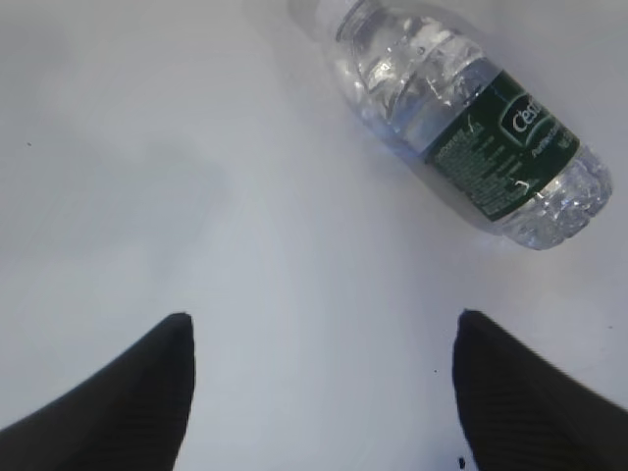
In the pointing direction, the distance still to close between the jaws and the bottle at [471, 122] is 134 mm.
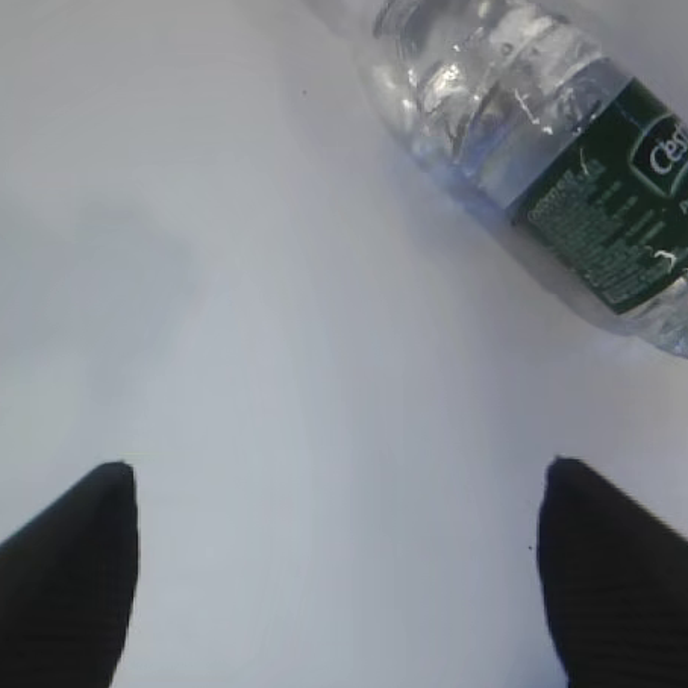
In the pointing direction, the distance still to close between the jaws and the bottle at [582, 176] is 133 mm.
